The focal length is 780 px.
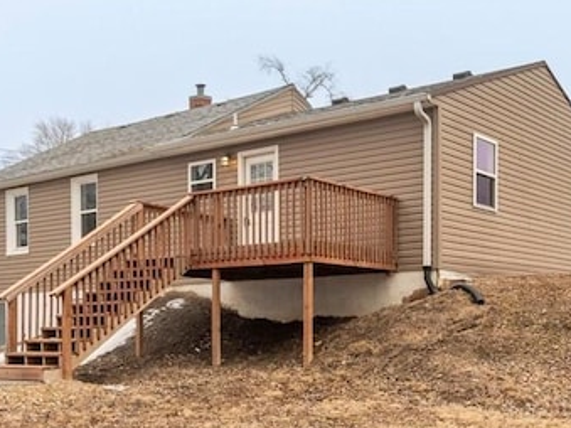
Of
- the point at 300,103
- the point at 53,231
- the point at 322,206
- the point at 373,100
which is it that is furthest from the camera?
the point at 300,103

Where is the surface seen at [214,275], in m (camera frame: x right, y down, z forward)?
(-1.02, 0.89, 11.25)

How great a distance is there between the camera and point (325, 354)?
34.3 feet

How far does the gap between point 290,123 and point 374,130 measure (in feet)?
5.16

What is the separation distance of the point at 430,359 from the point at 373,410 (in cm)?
186

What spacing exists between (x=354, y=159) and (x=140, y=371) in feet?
15.5

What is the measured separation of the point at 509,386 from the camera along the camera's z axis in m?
8.27

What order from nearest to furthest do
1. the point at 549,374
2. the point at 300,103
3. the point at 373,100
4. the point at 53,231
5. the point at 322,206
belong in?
1. the point at 549,374
2. the point at 322,206
3. the point at 373,100
4. the point at 53,231
5. the point at 300,103

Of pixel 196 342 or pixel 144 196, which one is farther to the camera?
pixel 144 196

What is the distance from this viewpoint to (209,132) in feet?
52.6

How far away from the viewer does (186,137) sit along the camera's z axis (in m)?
15.6

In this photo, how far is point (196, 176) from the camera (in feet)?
48.3

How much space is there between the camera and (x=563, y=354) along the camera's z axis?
29.5ft

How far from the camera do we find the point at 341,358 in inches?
400

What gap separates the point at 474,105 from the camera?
1270 cm

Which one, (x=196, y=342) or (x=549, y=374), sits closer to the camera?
(x=549, y=374)

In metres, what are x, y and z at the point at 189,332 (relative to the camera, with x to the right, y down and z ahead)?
(-1.58, 1.96, 12.85)

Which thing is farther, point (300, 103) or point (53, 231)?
point (300, 103)

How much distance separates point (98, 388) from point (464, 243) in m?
6.08

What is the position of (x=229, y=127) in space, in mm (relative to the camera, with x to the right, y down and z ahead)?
(-1194, -1857, 16819)

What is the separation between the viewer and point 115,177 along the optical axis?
16114mm

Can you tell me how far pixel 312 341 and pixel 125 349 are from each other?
3.79 m

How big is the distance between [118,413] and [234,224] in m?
4.07
